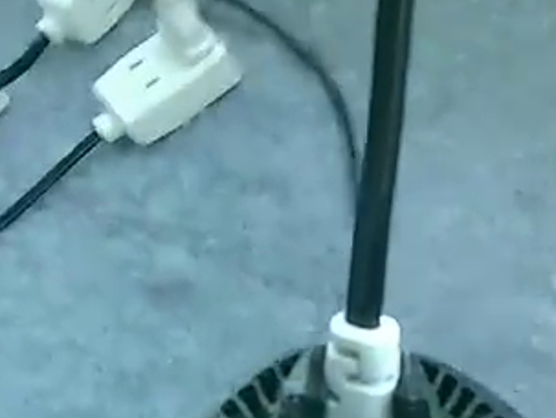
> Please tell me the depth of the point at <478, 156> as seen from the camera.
Somewhere near 28.6 centimeters.
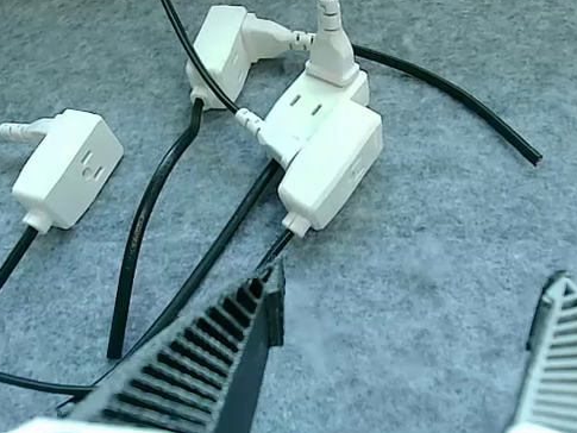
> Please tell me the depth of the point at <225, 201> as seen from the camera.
Somewhere near 23.7 centimeters.
